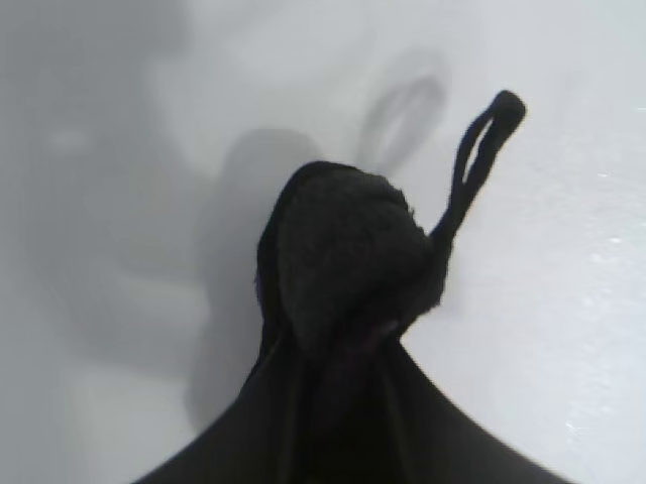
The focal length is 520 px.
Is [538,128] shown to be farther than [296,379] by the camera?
Yes

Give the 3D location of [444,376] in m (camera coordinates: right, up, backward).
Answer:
(0.038, -0.047, -0.169)

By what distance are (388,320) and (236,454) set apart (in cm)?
4.7

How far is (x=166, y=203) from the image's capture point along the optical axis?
0.170m

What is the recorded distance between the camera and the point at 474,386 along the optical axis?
0.168 metres

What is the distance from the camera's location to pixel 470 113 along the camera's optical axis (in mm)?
159

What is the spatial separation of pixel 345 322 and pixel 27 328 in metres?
0.129

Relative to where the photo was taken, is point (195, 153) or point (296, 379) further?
point (195, 153)

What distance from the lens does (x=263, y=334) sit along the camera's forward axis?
172 mm

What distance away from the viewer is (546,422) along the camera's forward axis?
0.168 meters

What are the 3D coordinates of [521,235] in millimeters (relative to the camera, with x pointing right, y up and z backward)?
(61, -1, -162)

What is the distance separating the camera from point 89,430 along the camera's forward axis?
0.182 meters

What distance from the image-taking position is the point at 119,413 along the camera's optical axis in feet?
0.590

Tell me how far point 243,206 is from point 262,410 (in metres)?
0.094

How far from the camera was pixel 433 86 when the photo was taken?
0.521ft

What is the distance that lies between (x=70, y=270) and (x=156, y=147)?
0.169ft

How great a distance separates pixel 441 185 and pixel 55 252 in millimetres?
129

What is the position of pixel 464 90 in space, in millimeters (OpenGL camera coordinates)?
(42, 43, -158)

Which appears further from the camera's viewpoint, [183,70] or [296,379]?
[183,70]

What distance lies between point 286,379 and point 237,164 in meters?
0.091

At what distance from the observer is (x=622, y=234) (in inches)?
6.28
